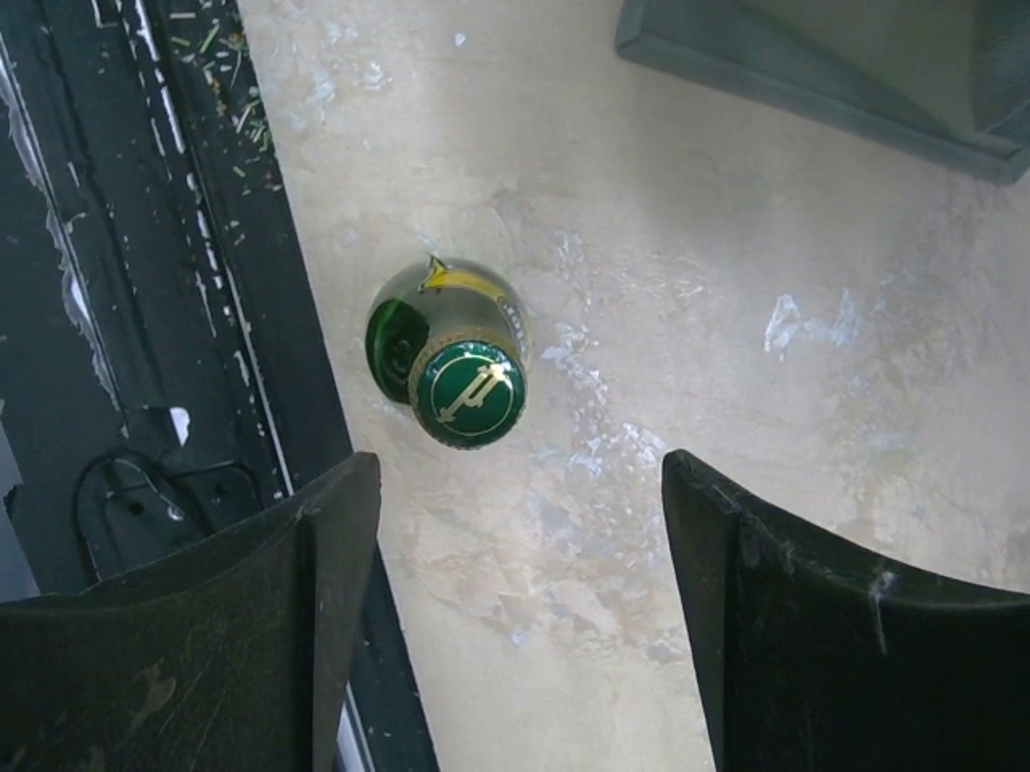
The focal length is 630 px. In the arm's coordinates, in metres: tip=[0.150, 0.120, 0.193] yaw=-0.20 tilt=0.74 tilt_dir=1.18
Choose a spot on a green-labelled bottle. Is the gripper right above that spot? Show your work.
Green-labelled bottle: pixel (448, 333)
Where the gripper would land: (465, 366)
Offset right in the picture ≈ -0.016 m
Offset up in the picture ≈ 0.029 m
Picture right, in the arm's axes = (cos(yaw), sin(yaw)) = (cos(-0.20), sin(-0.20)) = (0.980, -0.199)
Picture up, in the arm's axes = (-sin(yaw), cos(yaw)) = (0.199, 0.980)
Move = offset right · picture right + offset up · picture up = -0.016 · (0.980, -0.199) + 0.029 · (0.199, 0.980) = (-0.010, 0.032) m
Goal = tip + move = (0.150, 0.120) + (-0.010, 0.032) = (0.140, 0.152) m
Length of the move = √((-0.010)² + 0.032²) = 0.034 m
Lined up (within 0.02 m)? 0.034 ≥ 0.02, so no
